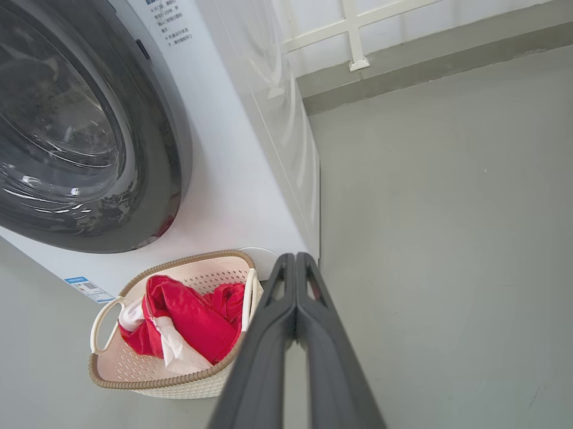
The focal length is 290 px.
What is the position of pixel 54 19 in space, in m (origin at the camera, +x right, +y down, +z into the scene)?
(-0.230, -0.193, 0.292)

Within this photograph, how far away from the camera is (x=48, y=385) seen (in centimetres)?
65.5

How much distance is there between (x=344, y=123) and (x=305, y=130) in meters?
0.368

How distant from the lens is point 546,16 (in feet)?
3.371

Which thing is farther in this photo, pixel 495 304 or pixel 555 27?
pixel 555 27

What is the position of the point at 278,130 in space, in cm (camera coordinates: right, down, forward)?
(-1.4, -14.2, 51.1)

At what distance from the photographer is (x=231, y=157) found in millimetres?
424

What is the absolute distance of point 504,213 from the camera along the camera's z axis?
58.0 cm

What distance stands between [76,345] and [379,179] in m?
0.914

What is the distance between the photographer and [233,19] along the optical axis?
40.5 cm

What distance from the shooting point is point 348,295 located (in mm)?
564

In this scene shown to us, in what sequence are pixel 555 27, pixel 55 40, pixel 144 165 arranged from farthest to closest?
pixel 555 27 → pixel 144 165 → pixel 55 40

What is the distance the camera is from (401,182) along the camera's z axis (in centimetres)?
75.5

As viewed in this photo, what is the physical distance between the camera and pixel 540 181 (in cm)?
60.8

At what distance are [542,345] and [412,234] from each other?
0.286 meters

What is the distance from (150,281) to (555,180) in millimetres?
824

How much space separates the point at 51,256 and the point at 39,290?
0.526 metres

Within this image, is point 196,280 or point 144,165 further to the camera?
point 196,280

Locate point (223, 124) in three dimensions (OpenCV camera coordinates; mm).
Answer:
(-83, -117, 393)

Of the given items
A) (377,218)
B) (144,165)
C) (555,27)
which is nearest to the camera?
(144,165)

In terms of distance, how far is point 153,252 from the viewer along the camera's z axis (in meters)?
0.587

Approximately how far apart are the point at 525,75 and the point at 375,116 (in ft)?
1.538

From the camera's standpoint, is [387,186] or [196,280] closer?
[196,280]
